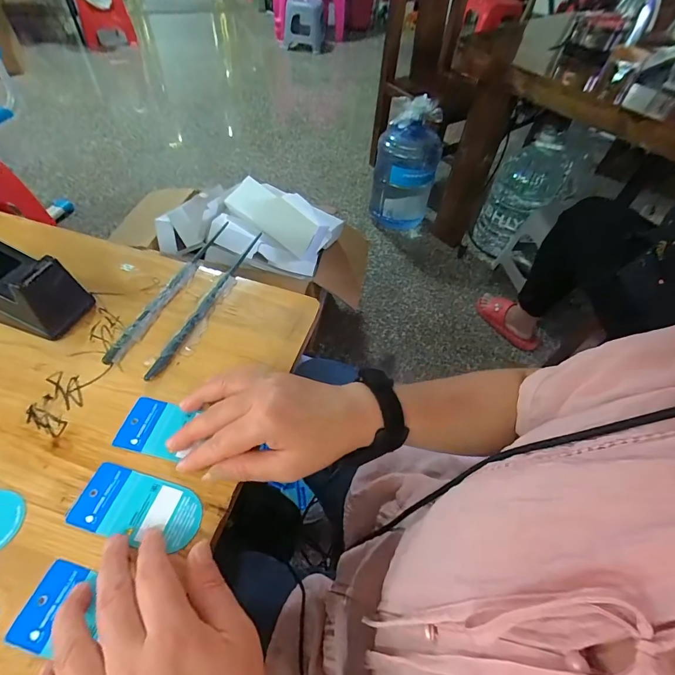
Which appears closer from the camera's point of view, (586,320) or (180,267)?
(180,267)

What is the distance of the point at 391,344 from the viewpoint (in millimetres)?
1328

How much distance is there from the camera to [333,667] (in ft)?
1.172

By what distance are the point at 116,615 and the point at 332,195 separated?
1931 millimetres

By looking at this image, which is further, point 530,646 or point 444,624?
point 444,624

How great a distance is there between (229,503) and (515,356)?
4.130ft

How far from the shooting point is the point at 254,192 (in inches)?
39.37

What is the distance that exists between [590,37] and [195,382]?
145.6 centimetres

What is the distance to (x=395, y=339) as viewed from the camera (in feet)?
4.414

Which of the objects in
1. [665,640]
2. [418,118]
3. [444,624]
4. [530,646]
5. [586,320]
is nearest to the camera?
[665,640]

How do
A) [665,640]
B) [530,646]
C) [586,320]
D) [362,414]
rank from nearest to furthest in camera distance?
[665,640] < [530,646] < [362,414] < [586,320]

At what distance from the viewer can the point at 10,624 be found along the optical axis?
241mm

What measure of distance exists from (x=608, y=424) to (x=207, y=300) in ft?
1.211

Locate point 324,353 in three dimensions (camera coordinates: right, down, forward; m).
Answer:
(-0.045, 0.055, 1.278)

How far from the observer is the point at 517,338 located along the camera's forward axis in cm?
136.8

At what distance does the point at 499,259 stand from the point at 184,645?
1.671 metres

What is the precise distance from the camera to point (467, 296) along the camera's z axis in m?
1.500

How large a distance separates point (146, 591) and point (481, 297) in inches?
56.99

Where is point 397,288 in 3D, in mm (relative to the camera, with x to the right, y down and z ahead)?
(236, -194, 1502)

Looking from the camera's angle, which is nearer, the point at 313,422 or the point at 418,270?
the point at 313,422

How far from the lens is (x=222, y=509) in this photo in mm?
290

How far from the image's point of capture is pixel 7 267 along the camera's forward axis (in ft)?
1.178

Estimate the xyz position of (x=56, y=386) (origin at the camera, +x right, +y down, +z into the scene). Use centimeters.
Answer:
(-25.5, 4.4, 34.2)
